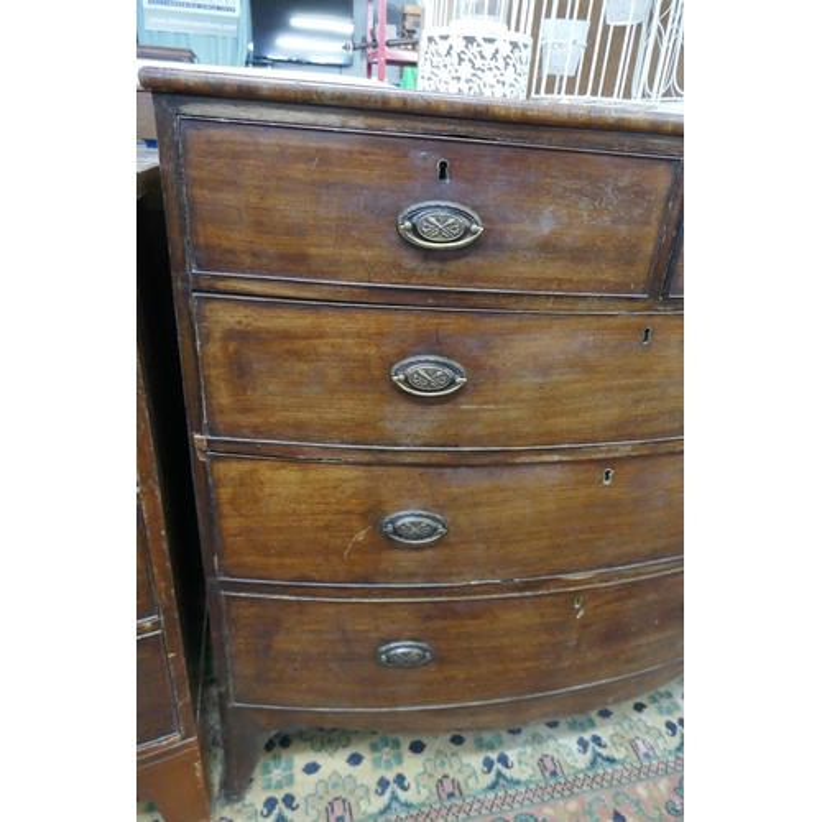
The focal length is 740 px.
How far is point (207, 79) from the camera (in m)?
0.72
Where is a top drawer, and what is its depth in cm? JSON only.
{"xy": [398, 173], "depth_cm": 76.6}
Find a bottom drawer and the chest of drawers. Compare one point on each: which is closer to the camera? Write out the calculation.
Bottom drawer: pixel (447, 643), depth ≈ 102.9 cm
Chest of drawers: pixel (426, 400), depth ≈ 87.2 cm
Compare the depths: 87.2 < 102.9
Answer: chest of drawers
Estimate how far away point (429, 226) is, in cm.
78.3
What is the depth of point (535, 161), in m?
0.79
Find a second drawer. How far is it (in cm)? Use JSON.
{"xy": [423, 375], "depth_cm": 84.7}
